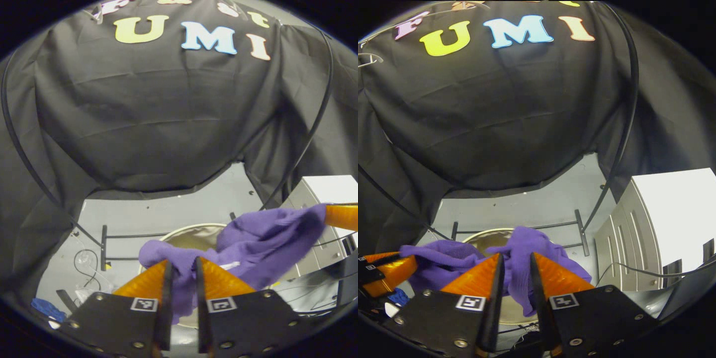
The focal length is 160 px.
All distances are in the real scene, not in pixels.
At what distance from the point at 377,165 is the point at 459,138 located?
575mm

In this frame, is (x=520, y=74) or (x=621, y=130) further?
(x=621, y=130)

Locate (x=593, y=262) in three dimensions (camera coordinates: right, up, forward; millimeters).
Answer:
(333, -516, 737)

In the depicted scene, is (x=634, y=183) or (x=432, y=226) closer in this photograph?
(x=634, y=183)

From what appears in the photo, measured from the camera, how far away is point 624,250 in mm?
451

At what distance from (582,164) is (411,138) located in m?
1.274

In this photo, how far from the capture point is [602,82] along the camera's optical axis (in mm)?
805

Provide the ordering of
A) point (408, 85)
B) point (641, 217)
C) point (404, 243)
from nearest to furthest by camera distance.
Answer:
1. point (641, 217)
2. point (408, 85)
3. point (404, 243)

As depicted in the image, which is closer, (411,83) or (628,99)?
(411,83)

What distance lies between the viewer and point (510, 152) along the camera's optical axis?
38.87 inches

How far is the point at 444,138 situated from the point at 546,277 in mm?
997

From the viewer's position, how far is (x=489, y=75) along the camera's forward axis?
26.21 inches

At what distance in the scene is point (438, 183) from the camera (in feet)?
3.362

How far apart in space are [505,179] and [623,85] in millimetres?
1121

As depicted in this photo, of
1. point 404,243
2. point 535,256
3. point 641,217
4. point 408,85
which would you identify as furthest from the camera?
point 404,243

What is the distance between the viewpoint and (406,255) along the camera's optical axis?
13.3 centimetres

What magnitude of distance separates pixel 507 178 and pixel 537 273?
102.7cm

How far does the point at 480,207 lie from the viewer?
1.024 meters

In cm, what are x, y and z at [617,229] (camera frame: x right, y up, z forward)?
(31.1, -21.2, 52.3)

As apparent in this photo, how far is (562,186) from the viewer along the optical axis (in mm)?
1123

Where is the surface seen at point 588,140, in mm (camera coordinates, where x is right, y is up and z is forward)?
(408, 335, 1164)

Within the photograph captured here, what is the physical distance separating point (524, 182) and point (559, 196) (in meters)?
0.283

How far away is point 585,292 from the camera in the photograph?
0.069 meters
